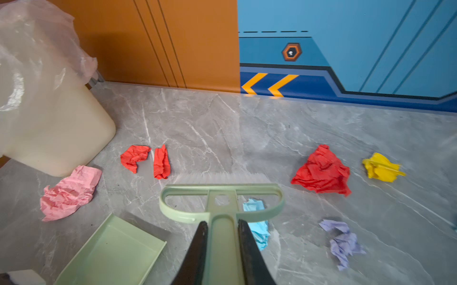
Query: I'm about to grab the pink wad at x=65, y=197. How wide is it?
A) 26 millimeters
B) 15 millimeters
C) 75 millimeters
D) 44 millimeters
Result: C
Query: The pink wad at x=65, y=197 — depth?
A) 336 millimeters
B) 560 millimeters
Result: A
